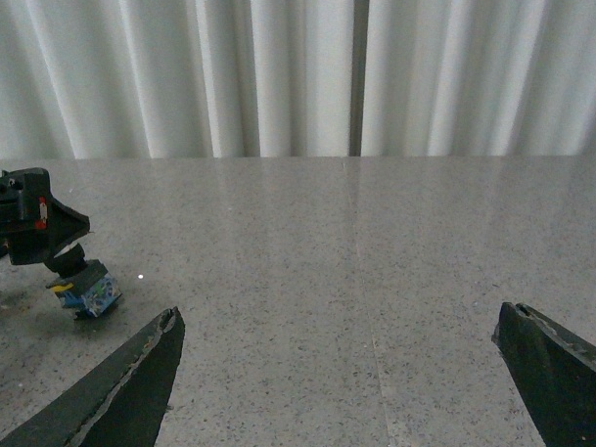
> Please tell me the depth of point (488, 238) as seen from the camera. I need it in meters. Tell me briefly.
The camera is separated from point (488, 238) by 0.436 meters.
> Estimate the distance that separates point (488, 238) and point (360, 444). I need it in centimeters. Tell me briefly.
Point (360, 444) lies at a distance from point (488, 238) of about 29.5 centimeters.
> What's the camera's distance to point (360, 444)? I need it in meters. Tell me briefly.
The camera sees point (360, 444) at a depth of 0.231 meters.
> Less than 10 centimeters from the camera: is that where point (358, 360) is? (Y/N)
N
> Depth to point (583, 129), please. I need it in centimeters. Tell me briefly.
The range from the camera to point (583, 129) is 65.8 centimeters.
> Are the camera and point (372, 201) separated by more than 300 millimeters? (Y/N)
Y
